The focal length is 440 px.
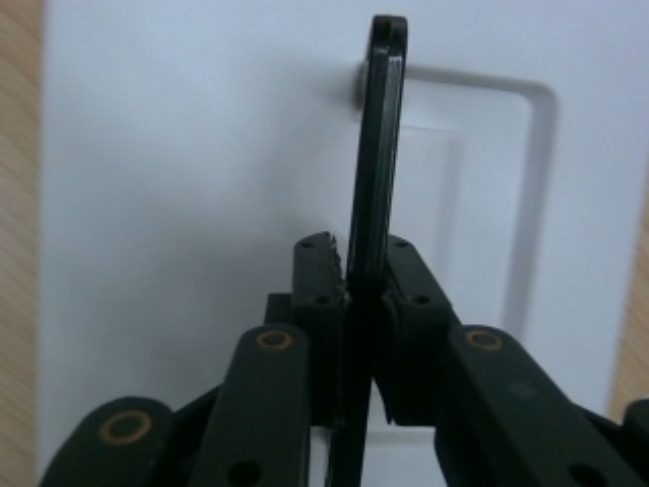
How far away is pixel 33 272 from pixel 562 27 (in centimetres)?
19.6

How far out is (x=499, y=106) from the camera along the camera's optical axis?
15.3 cm

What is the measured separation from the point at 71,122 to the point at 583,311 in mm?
191

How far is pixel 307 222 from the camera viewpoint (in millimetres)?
150

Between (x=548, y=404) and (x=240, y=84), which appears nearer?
(x=548, y=404)

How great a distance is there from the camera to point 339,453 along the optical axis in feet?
0.290

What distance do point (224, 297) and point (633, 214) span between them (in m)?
0.151

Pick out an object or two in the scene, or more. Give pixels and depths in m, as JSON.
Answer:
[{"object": "thin black strip", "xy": [380, 130], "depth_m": 0.079}, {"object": "lid", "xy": [187, 183], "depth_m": 0.144}]

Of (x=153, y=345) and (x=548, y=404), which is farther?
(x=153, y=345)

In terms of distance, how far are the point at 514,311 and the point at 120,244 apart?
141 millimetres

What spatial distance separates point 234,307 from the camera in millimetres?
151

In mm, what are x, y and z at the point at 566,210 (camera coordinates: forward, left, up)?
(161, -87, 12)

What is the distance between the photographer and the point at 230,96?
0.142 meters

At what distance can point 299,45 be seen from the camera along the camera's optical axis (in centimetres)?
14.2

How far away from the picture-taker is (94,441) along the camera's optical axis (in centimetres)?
5.2

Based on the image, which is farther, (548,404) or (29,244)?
(29,244)

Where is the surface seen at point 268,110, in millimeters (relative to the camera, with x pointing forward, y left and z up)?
(144, 18, 44)

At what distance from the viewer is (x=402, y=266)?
90mm
